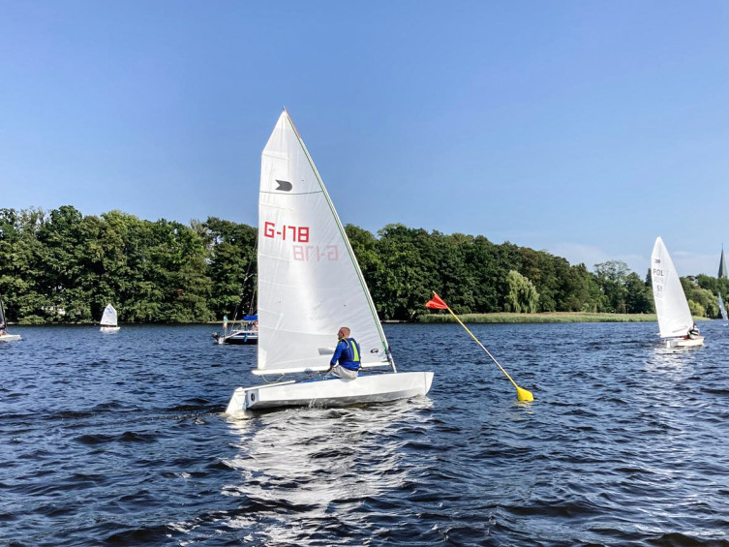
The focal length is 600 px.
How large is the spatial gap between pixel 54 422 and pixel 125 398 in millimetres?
4407

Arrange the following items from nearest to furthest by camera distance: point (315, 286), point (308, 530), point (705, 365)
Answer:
1. point (308, 530)
2. point (315, 286)
3. point (705, 365)

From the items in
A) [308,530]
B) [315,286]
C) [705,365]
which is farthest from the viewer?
[705,365]

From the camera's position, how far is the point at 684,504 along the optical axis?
8.54 m

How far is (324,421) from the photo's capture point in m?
15.1

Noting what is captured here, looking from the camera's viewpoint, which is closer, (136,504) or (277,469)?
(136,504)

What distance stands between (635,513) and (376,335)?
403 inches

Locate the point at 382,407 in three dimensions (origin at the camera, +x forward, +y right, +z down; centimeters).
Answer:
(1719, 55, 386)

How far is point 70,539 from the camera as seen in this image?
774cm

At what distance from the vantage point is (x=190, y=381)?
2517cm

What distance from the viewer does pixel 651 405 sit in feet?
58.9

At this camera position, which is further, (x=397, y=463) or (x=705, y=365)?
(x=705, y=365)

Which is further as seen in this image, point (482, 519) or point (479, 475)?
point (479, 475)

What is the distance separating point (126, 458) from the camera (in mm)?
12034

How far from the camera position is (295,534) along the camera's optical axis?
25.5 feet

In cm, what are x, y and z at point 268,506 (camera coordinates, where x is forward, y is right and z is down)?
(890, -140, 345)

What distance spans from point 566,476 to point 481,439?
340cm

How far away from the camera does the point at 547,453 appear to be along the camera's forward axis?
12.0 meters

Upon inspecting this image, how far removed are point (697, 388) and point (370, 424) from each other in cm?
1394

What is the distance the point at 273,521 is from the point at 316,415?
7.47m

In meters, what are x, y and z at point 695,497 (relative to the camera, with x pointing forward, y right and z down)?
(8.90, 5.11, 3.45)

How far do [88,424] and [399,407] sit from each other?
817 cm

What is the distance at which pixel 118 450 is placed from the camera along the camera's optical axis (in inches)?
502
